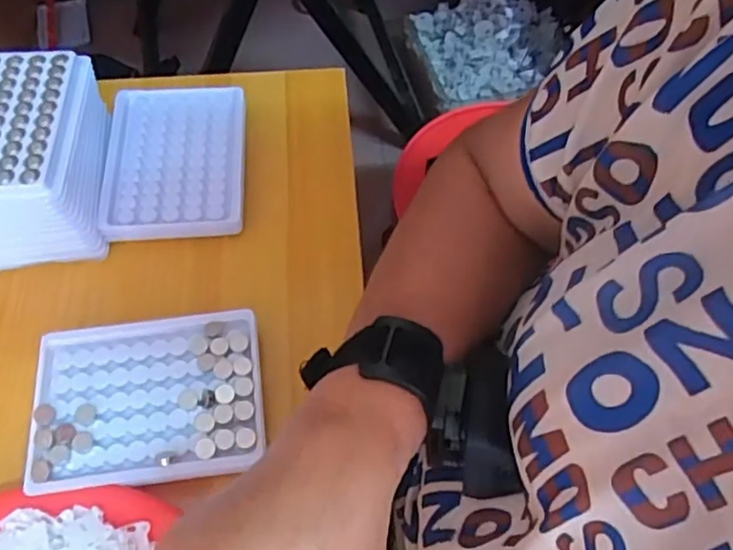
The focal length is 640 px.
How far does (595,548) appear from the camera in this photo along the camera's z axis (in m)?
0.209

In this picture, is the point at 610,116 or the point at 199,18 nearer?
the point at 610,116

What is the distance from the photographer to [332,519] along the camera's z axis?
228 mm

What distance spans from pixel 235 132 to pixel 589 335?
343 mm

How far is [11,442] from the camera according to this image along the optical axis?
0.391m

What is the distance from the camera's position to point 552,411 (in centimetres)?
22.5

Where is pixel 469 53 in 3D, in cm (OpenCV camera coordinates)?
(17.2, -37.0, 108.6)

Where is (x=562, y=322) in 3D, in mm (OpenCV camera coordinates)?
(70, 17, 233)

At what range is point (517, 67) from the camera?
108.1 centimetres

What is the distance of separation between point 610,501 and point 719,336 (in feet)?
0.199

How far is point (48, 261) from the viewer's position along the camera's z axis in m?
0.438

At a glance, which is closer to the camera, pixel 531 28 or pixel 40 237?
pixel 40 237

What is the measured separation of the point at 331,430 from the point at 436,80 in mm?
943

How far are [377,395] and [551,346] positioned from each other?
0.074m

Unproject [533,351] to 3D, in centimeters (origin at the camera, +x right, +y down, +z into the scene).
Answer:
(6.2, 2.9, 24.3)

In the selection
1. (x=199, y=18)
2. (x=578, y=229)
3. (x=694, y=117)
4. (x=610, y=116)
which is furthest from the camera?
(x=199, y=18)

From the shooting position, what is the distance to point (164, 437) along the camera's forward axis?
1.196 ft

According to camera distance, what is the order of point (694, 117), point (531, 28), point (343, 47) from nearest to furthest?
point (694, 117), point (343, 47), point (531, 28)

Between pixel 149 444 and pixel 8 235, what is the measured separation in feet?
0.556

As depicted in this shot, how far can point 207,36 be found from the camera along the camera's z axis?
1.379 meters

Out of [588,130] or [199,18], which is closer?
[588,130]

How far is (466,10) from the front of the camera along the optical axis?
1155 mm

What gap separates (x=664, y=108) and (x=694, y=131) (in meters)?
0.012
